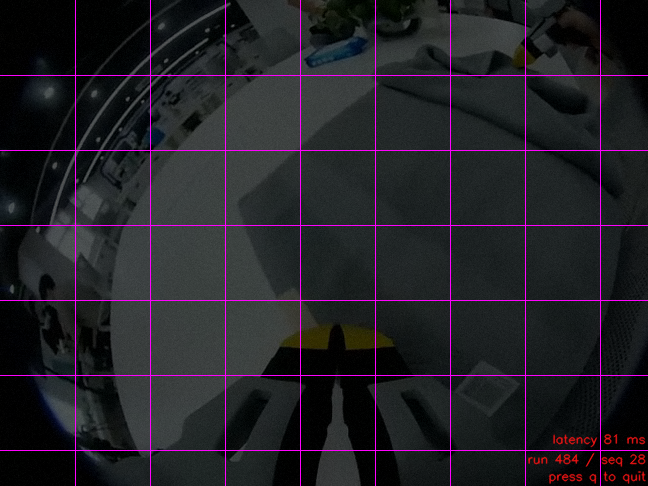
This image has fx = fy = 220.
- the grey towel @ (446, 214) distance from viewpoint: 13.2 cm
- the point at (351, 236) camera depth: 15.5 cm
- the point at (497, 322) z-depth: 8.8 cm
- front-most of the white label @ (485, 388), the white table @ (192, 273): The white label
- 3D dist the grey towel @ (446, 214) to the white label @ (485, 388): 11.6 cm
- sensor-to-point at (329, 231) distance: 16.4 cm
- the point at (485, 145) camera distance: 14.2 cm
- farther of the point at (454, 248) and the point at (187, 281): The point at (187, 281)
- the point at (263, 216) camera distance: 20.7 cm
